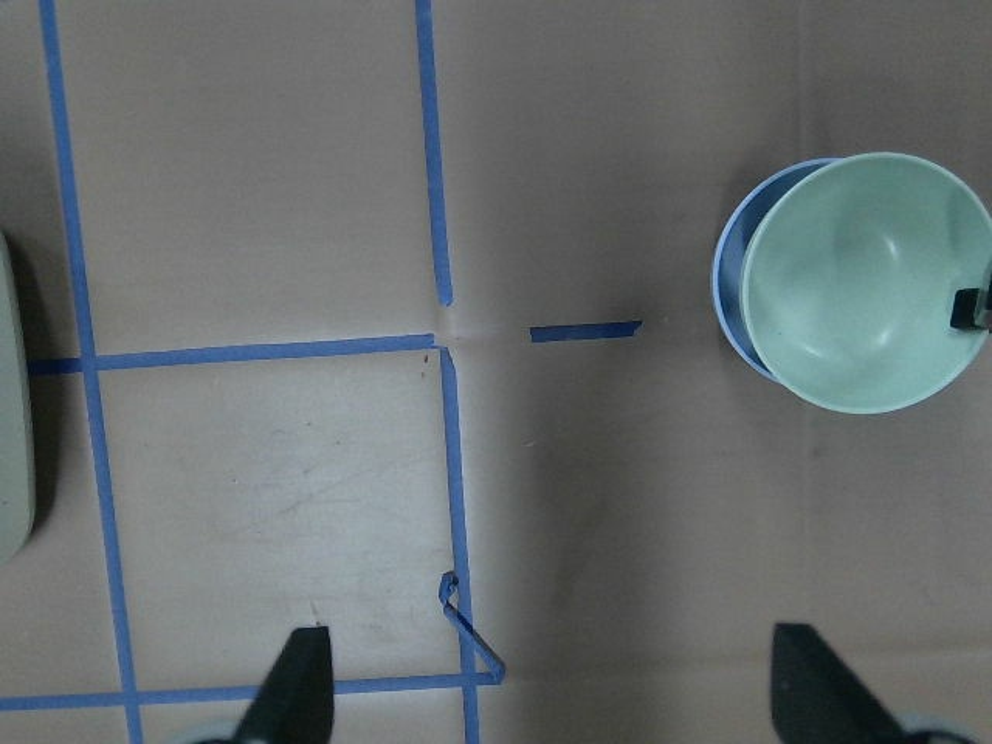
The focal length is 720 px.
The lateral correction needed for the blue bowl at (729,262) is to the right.
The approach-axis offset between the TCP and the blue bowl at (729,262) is 0.279 m.
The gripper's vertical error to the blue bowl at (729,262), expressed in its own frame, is 0.096 m up.
